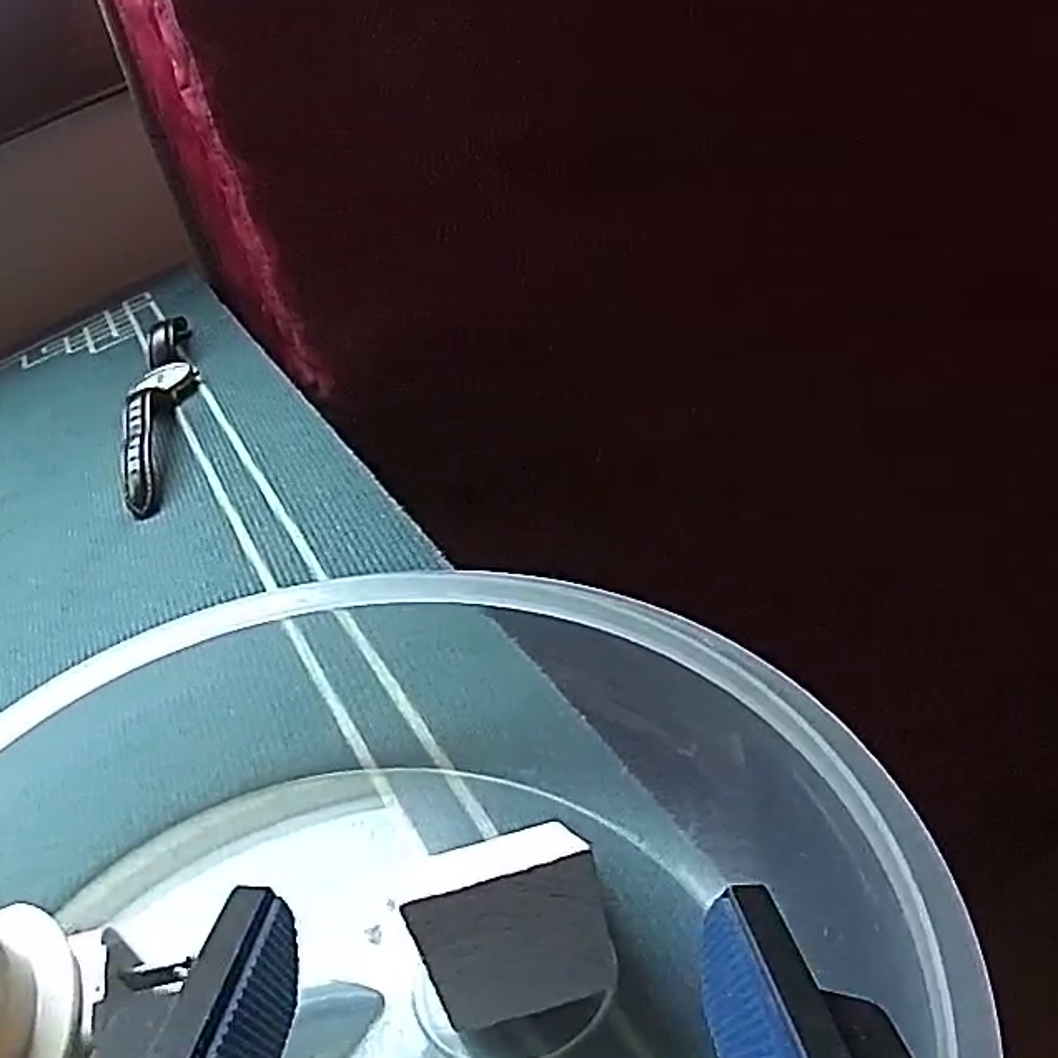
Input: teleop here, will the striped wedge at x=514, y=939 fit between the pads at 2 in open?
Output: Yes.
